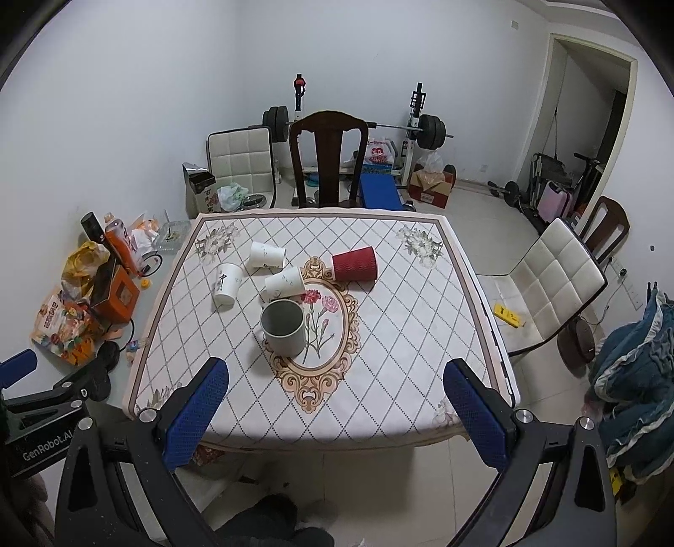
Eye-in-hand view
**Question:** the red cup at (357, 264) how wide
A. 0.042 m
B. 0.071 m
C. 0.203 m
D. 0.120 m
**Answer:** B

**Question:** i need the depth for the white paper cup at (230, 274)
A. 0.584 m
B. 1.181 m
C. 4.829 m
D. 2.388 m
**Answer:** A

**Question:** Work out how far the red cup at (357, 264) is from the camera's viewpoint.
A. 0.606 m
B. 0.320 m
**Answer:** A

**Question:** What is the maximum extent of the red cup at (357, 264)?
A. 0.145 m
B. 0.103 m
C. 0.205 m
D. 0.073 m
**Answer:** B

